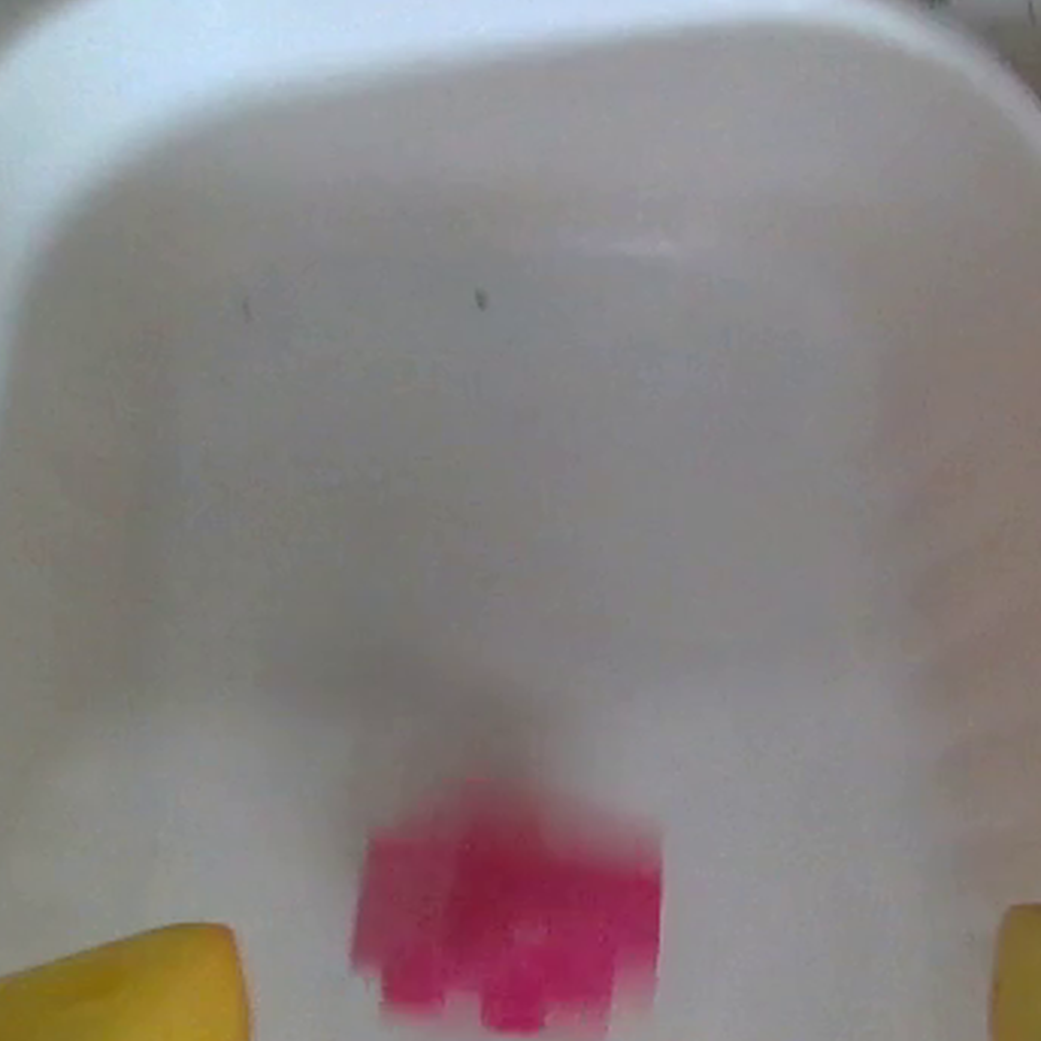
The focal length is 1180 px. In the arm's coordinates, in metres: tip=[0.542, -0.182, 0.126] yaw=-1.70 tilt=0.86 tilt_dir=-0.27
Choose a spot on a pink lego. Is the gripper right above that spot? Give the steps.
Pink lego: at (503, 903)
Where the gripper would land: (526, 1006)
Offset right in the image ≈ -0.003 m
Offset up in the image ≈ 0.015 m
Image right, in the arm's axes = (cos(yaw), sin(yaw)) = (cos(-1.70), sin(-1.70)) = (-0.129, -0.992)
Image up, in the arm's axes = (-sin(yaw), cos(yaw)) = (0.992, -0.129)
Move = offset right × image right + offset up × image up = -0.003 × (-0.129, -0.992) + 0.015 × (0.992, -0.129) = (0.015, 0.001) m
Goal = tip + move = (0.542, -0.182) + (0.015, 0.001) = (0.557, -0.181) m
Distance to move = √(0.015² + 0.001²) = 0.015 m
Lined up (within 0.02 m)? 0.015 < 0.02, so yes
